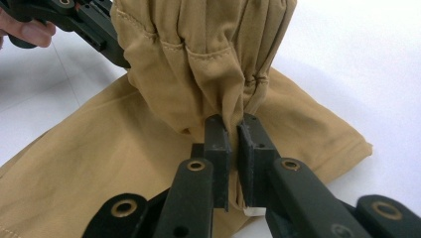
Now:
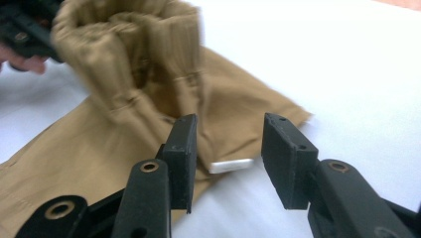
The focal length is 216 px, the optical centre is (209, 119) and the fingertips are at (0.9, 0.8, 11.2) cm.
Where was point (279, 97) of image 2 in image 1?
[337, 120]
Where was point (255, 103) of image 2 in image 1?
[304, 123]
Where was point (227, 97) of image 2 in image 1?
[269, 110]
